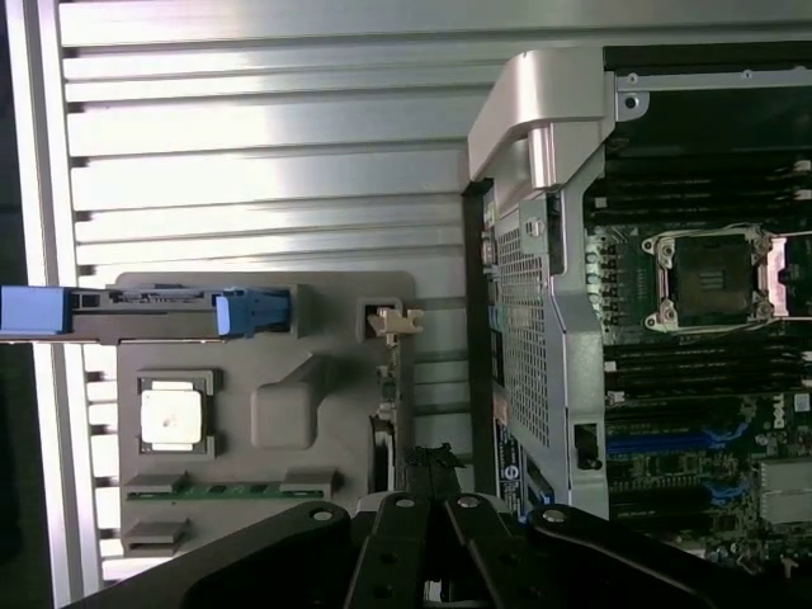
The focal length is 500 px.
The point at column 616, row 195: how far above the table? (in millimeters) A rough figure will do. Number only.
19

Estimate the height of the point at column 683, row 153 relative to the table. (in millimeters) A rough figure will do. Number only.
22

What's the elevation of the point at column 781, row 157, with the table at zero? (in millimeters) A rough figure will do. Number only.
20

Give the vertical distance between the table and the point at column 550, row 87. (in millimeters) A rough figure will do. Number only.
168

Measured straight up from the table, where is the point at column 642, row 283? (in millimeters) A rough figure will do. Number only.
16

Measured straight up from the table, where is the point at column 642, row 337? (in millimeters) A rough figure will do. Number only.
16

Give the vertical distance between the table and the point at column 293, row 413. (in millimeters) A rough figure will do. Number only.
146

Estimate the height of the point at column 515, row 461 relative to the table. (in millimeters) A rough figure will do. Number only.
15

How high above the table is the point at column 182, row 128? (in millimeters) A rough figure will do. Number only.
0

